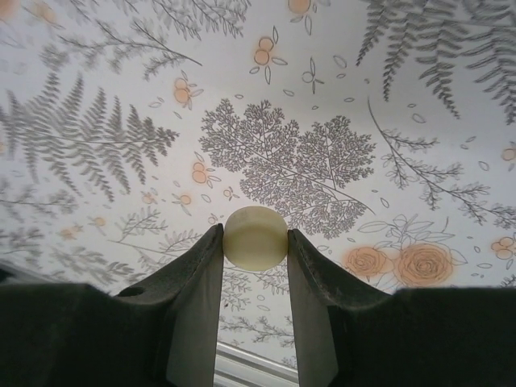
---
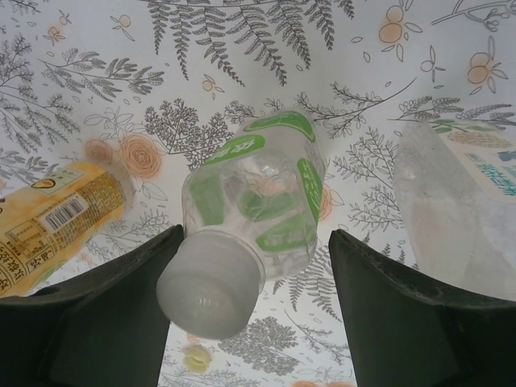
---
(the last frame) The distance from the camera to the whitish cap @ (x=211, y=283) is 3.9 inches.
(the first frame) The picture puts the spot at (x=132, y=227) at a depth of 10.8 inches.
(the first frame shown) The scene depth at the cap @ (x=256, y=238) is 5.6 inches.
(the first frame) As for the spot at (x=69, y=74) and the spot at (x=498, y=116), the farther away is the spot at (x=69, y=74).
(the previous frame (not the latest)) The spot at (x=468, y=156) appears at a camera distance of 7.8 inches.
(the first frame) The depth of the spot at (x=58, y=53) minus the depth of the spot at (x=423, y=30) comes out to 1.9 inches.
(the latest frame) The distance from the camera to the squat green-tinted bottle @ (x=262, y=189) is 4.9 inches.
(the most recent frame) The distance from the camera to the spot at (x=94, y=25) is 9.1 inches.
